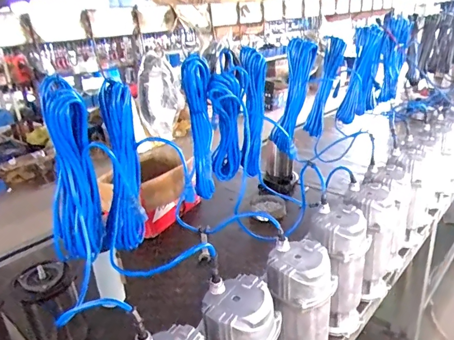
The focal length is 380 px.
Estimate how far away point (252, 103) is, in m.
1.041
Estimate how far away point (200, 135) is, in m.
0.911
